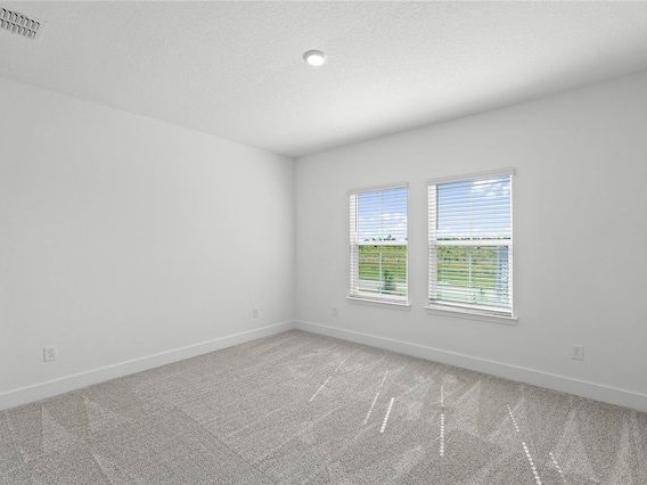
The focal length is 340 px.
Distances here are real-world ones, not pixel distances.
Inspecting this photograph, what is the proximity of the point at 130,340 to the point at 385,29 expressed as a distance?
3.57 metres

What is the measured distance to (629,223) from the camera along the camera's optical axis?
2.56 meters

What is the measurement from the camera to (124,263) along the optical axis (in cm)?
348

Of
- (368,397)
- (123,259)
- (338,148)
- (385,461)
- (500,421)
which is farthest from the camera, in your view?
(338,148)

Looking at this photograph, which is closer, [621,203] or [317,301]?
[621,203]

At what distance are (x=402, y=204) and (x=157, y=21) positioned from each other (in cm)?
292

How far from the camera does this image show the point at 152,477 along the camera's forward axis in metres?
1.91

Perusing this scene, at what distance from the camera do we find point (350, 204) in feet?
14.9

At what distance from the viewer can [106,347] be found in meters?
3.33

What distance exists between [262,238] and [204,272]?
0.96 meters

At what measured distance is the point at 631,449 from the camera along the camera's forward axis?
2.03 m

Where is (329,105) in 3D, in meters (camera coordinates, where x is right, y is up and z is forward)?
(0.06, 1.31, 3.24)

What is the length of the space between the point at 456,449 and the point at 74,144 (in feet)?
12.8

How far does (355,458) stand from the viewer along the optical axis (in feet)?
6.65

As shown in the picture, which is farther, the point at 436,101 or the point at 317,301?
the point at 317,301

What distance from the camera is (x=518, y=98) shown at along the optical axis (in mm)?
3014

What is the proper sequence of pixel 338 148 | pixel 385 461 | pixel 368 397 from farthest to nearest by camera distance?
pixel 338 148 → pixel 368 397 → pixel 385 461

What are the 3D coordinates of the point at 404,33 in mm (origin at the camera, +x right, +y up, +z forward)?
(519, 1326, 2138)

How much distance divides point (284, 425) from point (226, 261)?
2389 mm

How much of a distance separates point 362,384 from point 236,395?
1114 millimetres

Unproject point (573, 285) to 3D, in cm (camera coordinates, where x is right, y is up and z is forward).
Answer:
(213, -36, 282)

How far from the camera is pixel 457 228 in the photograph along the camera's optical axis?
3575 millimetres

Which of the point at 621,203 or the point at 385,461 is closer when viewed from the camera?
the point at 385,461
